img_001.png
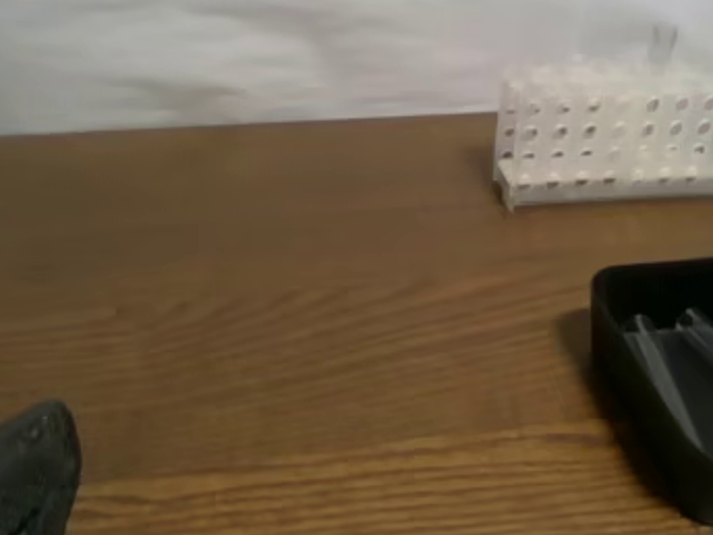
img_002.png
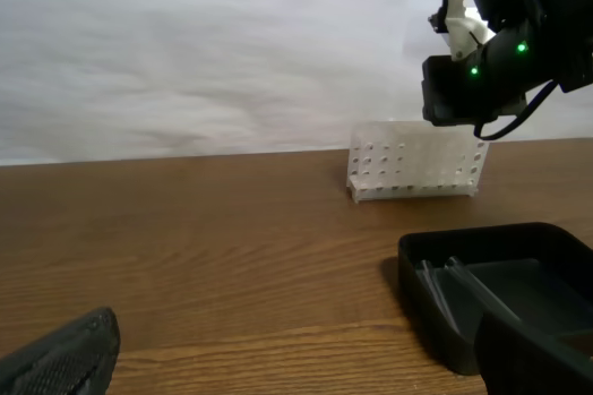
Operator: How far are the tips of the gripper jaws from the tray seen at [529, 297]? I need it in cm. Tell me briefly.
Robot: Around 33.9 centimeters, I'd say.
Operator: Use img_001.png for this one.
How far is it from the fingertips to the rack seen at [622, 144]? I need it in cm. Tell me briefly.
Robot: roughly 42.3 centimeters
